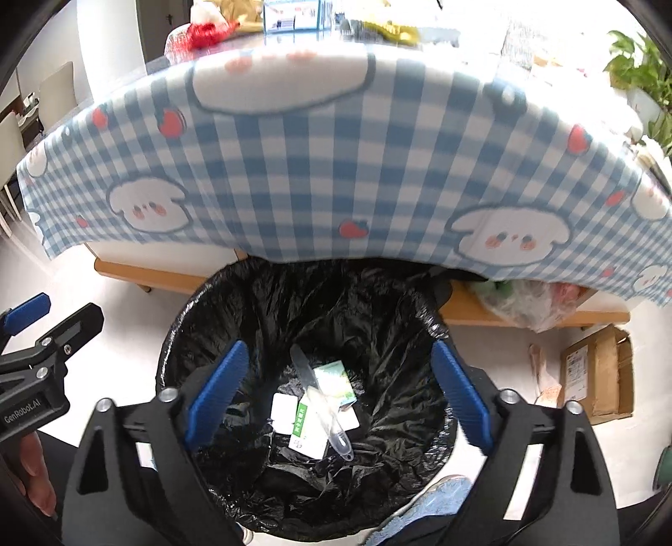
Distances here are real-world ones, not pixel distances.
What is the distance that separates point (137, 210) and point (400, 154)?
0.245 meters

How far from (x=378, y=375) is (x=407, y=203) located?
255 millimetres

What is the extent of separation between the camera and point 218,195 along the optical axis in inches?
6.96

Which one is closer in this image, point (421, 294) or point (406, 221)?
point (406, 221)

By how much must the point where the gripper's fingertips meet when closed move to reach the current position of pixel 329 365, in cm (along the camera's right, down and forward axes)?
(-2.3, 11.6, 28.1)

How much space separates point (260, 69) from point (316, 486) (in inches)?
13.51

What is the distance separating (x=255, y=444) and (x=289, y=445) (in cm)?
13.9

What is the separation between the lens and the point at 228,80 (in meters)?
0.103

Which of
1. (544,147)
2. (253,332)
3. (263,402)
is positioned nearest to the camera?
(544,147)

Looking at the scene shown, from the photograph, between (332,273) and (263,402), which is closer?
(332,273)

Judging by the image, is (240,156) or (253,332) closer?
(240,156)

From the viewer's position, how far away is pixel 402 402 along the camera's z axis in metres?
0.267

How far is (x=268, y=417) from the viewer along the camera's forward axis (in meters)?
0.368

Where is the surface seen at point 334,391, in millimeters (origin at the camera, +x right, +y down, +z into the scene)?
(-12, 189, 386)

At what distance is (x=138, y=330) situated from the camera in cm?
46.3

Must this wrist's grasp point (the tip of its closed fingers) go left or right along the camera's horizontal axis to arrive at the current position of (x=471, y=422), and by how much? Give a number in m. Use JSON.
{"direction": "right", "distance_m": 0.041}

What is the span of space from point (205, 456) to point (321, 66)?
311mm

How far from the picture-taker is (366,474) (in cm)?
18.7

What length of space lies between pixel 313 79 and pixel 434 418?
26.5cm

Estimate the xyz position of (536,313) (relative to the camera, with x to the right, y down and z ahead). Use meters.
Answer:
(0.264, 0.054, 0.279)

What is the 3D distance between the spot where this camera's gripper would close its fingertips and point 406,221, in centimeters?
10.7

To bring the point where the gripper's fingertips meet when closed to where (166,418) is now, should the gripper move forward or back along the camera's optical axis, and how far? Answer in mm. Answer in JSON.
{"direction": "back", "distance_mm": 75}

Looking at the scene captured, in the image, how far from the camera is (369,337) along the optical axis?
32.6 cm

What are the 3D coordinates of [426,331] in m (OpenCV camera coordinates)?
(0.079, 0.054, 0.232)

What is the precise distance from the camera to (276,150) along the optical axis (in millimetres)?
145

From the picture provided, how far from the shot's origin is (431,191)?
0.530ft

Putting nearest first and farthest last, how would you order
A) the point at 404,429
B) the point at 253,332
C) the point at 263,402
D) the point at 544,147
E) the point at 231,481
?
the point at 544,147 < the point at 231,481 < the point at 404,429 < the point at 253,332 < the point at 263,402
